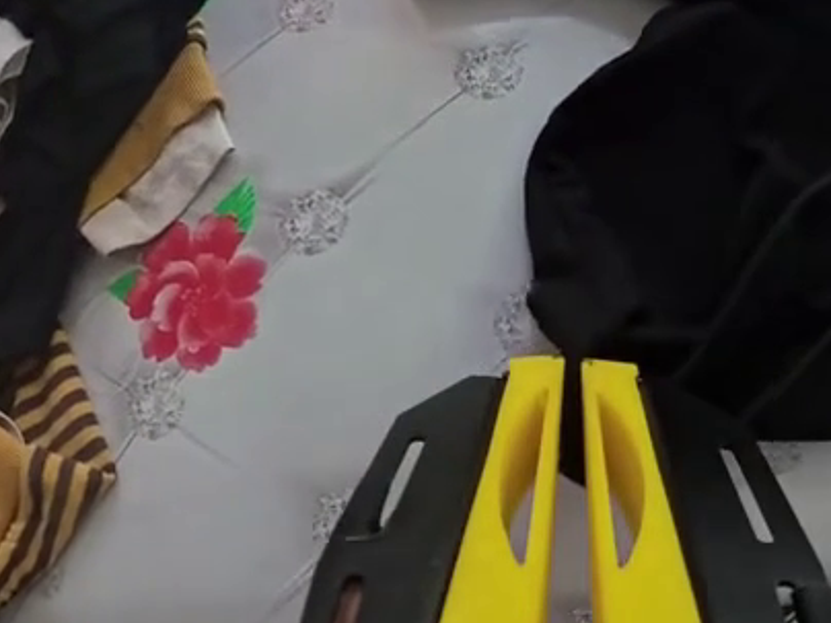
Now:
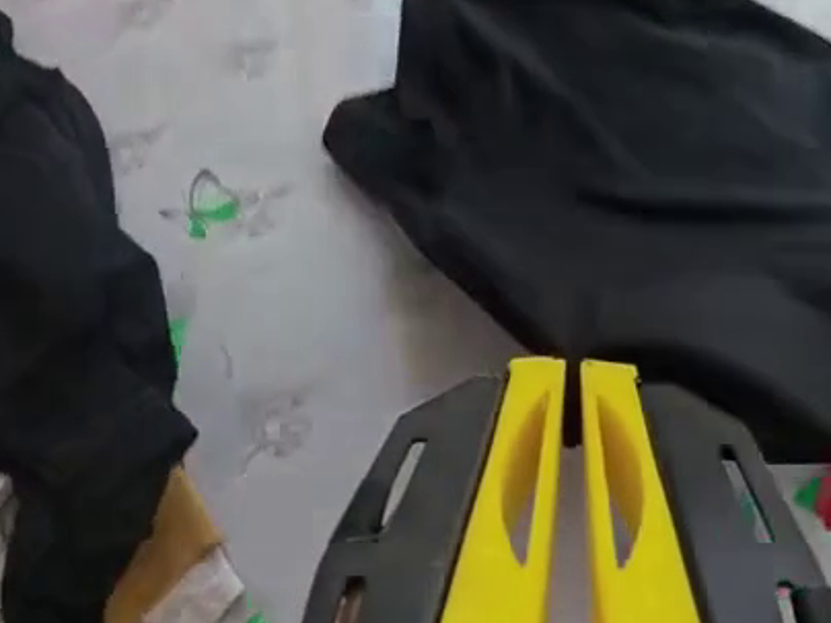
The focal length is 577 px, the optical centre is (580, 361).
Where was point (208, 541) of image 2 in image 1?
[206, 99]
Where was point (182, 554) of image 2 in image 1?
[177, 114]
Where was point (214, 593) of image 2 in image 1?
[203, 151]
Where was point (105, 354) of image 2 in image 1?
out of view
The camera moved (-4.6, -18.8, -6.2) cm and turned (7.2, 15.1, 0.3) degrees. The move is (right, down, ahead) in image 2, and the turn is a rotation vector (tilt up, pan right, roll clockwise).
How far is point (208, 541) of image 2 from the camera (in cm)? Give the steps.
In image 1: (206, 99)
Lens distortion: too large to triangulate
Depth ~ 24.6 cm
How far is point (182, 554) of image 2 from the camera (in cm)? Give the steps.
In image 1: (177, 114)
Lens distortion: too large to triangulate
Depth ~ 23.9 cm
